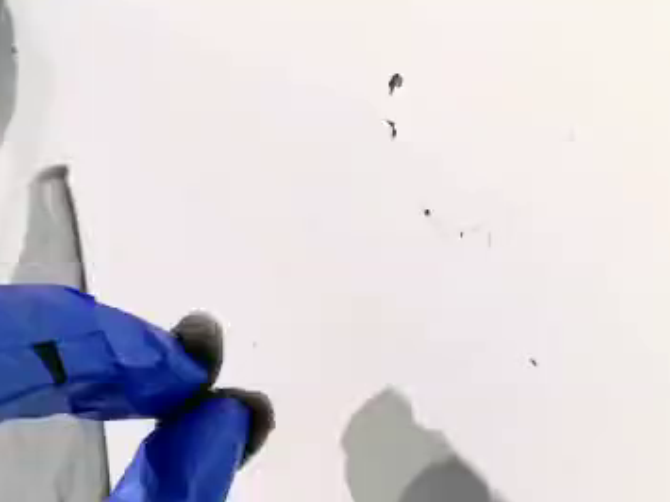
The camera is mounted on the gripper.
| camera-nearest of pixel (618,70) and pixel (261,470) | Pixel (618,70). |
| pixel (463,363) z-depth | 0.134 metres. |
| sensor-to-pixel (527,27) distance | 0.136 metres. |
| Distance (pixel (261,470), pixel (338,276)) | 0.047 metres. |
| pixel (338,276) depth beyond pixel (527,395) | 0.046 metres. |
| pixel (521,242) z-depth | 0.128 metres. |
